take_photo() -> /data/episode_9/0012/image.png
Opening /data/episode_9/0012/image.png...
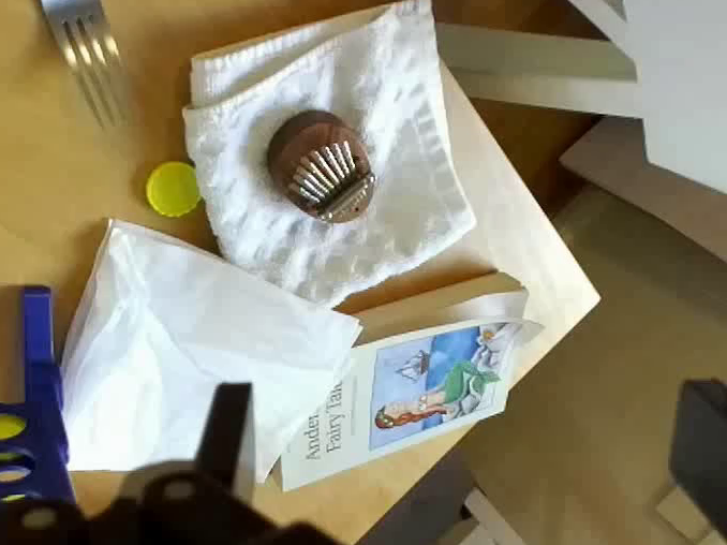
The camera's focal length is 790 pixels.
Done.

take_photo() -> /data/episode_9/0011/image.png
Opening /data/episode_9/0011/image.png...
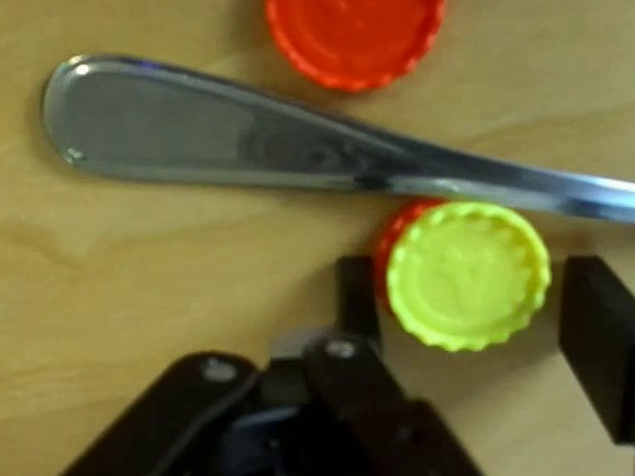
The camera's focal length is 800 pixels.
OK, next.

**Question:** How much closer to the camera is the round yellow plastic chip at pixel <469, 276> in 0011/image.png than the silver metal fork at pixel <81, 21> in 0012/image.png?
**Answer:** 0.216 metres

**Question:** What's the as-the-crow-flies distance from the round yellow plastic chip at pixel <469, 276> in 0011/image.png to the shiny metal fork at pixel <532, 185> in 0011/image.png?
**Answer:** 0.023 metres

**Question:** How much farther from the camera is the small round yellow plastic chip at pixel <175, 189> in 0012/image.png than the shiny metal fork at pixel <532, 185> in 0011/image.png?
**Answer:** 0.289 metres

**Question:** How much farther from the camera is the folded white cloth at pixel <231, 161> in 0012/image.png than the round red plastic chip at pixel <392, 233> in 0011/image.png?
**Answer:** 0.267 metres

